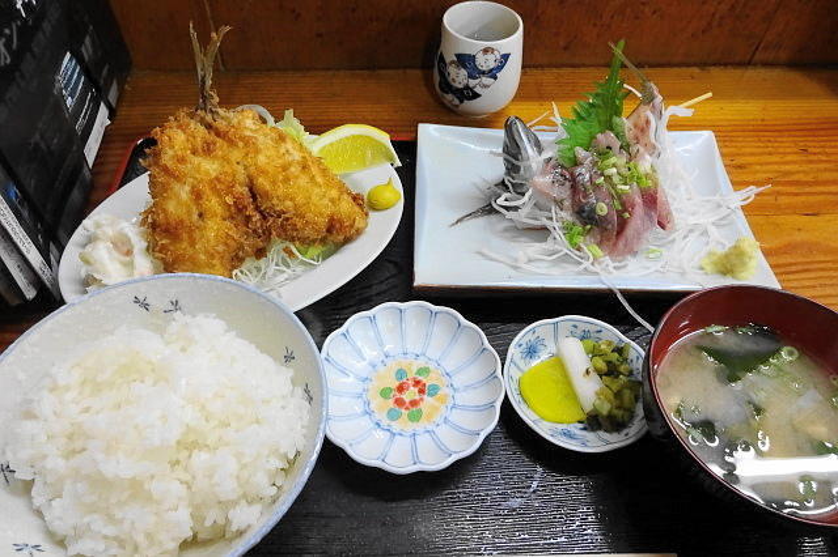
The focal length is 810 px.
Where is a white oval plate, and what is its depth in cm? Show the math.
Location: (293, 288)
Edge pixels: (66, 249), (393, 233)
Size in the image = sqrt((393 - 66)**2 + (249 - 233)**2) = 327 px
Physical size ~ 19.3 cm
Depth = focal length * physical size / size in the image = 810 * 19.3 / 327 = 47.8 cm
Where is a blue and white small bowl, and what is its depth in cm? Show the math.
Location: (410, 387)
Edge pixels: (326, 379), (502, 394)
Size in the image = sqrt((502 - 326)**2 + (394 - 379)**2) = 177 px
Physical size ~ 9.5 cm
Depth = focal length * physical size / size in the image = 810 * 9.5 / 177 = 43.5 cm
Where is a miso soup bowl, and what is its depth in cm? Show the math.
Location: (737, 311)
Edge pixels: (695, 473), (766, 288)
Size in the image = sqrt((766 - 695)**2 + (473 - 288)**2) = 198 px
Physical size ~ 10.0 cm
Depth = focal length * physical size / size in the image = 810 * 10.0 / 198 = 40.9 cm
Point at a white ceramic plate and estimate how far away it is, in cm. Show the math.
Location: (466, 192)
Edge pixels: (417, 211), (749, 229)
Size in the image = sqrt((749 - 417)**2 + (229 - 211)**2) = 332 px
Physical size ~ 21.9 cm
Depth = focal length * physical size / size in the image = 810 * 21.9 / 332 = 53.4 cm
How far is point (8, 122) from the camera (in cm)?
44.1
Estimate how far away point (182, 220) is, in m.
0.452
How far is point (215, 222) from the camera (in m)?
0.460
